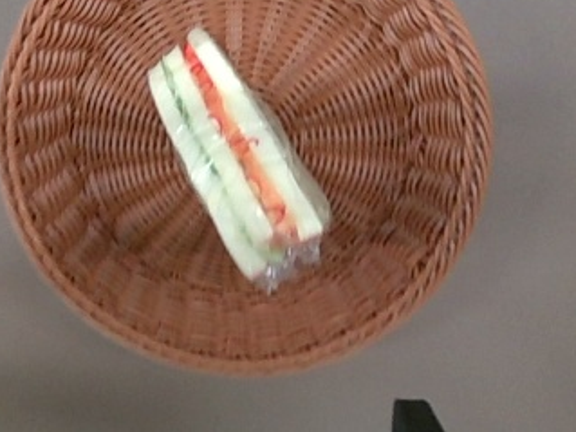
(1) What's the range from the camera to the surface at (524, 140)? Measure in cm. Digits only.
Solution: 46.8
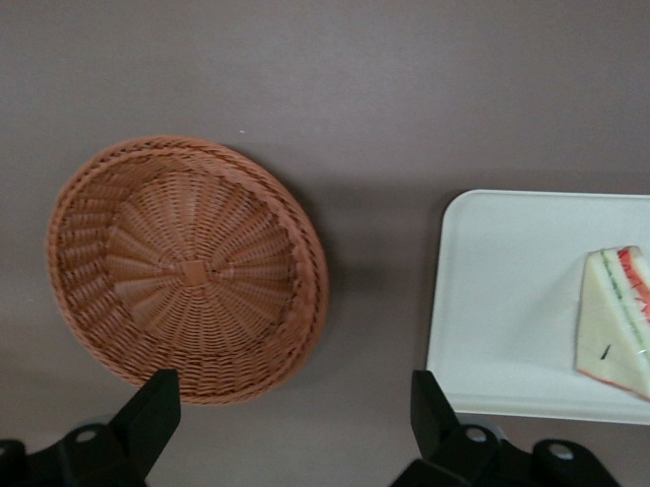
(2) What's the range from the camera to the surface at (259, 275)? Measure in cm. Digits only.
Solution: 43.1
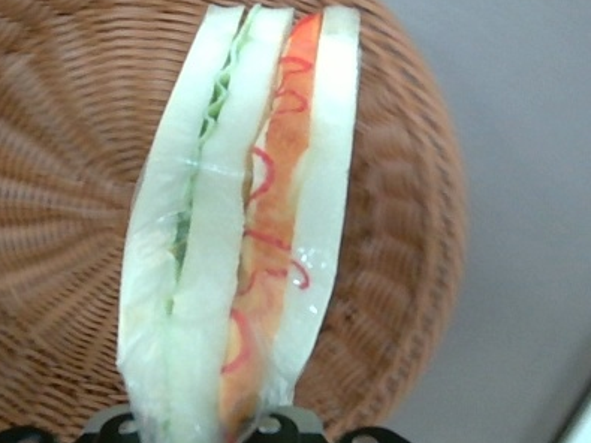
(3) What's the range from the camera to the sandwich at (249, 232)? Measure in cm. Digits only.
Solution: 13.6
